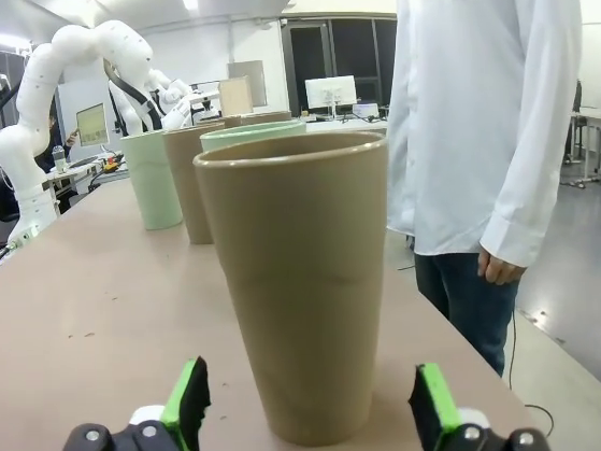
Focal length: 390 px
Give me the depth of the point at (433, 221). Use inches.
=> 25 in
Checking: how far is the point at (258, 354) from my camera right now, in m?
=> 0.18 m
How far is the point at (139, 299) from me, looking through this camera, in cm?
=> 38 cm
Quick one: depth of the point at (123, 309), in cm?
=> 36 cm
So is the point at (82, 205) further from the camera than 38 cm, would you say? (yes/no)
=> yes
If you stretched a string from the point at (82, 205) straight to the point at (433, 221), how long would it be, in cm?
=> 86 cm
